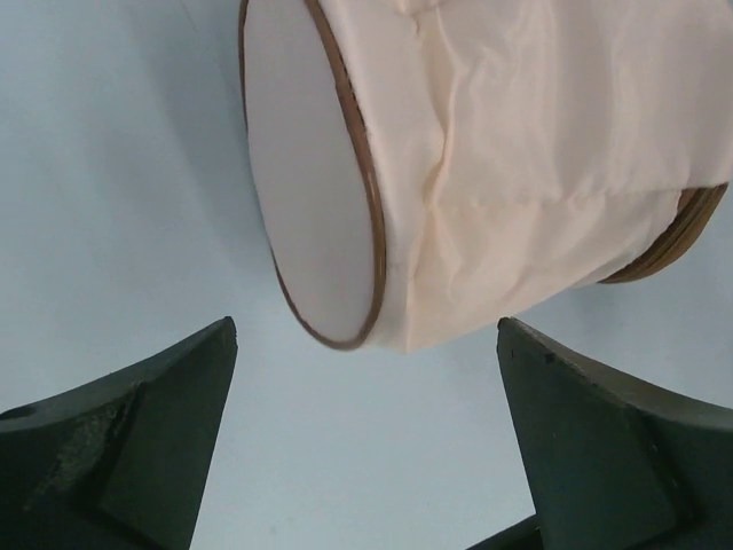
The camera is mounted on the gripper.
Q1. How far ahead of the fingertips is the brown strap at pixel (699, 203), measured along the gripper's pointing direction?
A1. 5 centimeters

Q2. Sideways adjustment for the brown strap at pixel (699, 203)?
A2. 13 centimeters to the right

